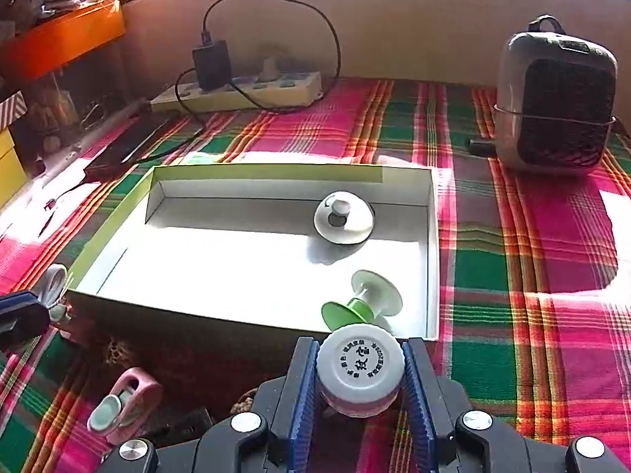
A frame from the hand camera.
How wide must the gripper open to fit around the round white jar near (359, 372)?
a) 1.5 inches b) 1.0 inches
b)

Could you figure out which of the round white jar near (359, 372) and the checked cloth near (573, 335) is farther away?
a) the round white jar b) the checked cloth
b)

